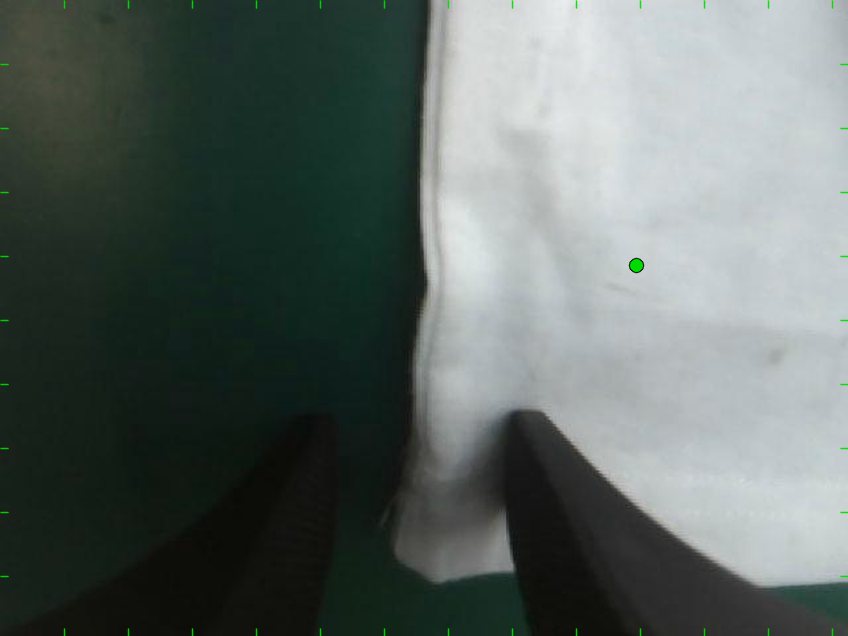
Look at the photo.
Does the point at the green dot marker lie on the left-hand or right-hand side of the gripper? right
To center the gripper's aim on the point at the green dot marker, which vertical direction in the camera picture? up
